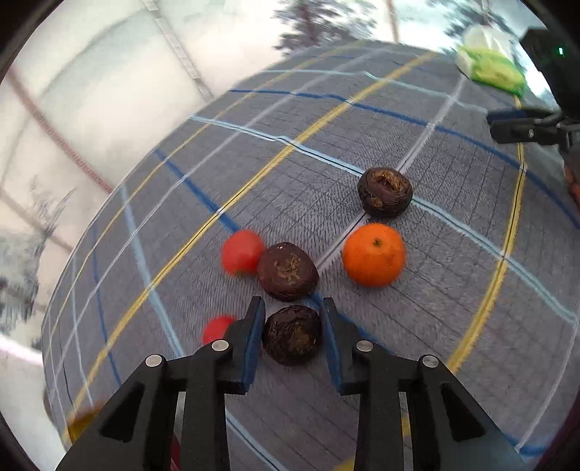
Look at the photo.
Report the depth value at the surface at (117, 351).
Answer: 6.5 inches
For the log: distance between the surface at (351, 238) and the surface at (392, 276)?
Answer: 1.3 inches
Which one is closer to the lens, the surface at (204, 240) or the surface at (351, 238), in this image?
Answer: the surface at (351, 238)
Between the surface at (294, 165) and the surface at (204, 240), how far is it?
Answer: 4.3 inches
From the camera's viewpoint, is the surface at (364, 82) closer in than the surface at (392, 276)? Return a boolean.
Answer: false
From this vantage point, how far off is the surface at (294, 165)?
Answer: 7.9 inches
